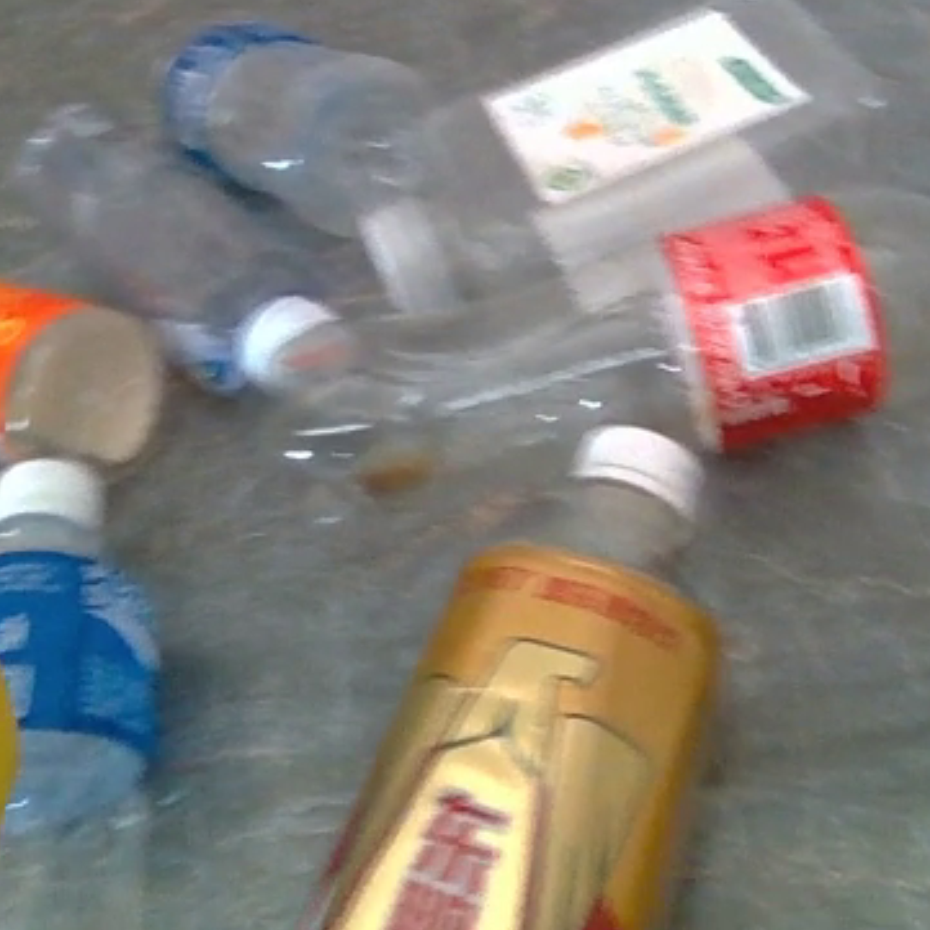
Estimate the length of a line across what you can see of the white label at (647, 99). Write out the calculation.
Real size: about 8.8 cm
Opposite edges: (514, 156), (761, 51)
Apparent size = sqrt((761 - 514)^2 + (156 - 51)^2) = 268 px
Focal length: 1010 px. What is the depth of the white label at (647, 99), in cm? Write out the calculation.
Depth = focal length * real size / apparent size = 1010 * 8.8 / 268 = 33.2 cm
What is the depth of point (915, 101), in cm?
37.3
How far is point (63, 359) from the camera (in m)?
0.303
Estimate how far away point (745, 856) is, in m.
0.225
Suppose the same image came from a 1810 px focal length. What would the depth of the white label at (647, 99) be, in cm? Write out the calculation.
Depth = focal length * real size / apparent size = 1810 * 8.8 / 268 = 59.4 cm
